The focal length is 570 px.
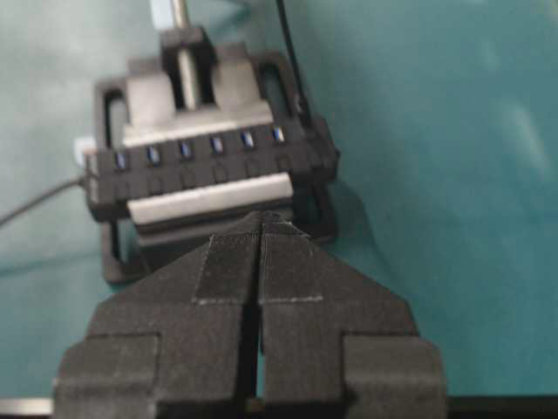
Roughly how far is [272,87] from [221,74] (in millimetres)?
52

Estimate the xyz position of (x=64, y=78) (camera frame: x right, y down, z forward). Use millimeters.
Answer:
(-181, -119, 487)

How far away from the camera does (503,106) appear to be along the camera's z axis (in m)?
0.46

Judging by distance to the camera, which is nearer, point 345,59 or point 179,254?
point 179,254

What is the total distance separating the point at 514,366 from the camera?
1.144 feet

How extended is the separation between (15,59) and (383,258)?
364mm

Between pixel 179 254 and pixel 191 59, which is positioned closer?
pixel 179 254

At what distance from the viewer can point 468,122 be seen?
45.0 cm

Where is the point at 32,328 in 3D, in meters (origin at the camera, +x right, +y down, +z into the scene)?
(-0.158, 0.073, 0.368)

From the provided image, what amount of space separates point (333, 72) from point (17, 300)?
30.3 cm

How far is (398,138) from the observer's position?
1.457ft

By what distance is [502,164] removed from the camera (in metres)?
0.43

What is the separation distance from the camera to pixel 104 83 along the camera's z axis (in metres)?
0.48

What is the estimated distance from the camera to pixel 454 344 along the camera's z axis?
1.170ft

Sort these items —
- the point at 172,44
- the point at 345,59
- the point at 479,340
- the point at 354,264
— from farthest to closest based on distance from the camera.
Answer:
the point at 345,59
the point at 172,44
the point at 354,264
the point at 479,340

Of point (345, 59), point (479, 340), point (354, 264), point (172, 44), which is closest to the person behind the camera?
point (479, 340)

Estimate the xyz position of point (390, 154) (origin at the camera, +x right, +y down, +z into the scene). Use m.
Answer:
(0.088, -0.048, 0.437)

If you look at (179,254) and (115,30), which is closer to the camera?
(179,254)

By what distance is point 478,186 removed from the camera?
0.42m

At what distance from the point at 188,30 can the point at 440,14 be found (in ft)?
0.77

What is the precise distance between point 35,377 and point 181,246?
0.400ft

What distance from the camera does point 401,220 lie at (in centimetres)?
40.6

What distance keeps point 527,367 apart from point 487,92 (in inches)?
8.97
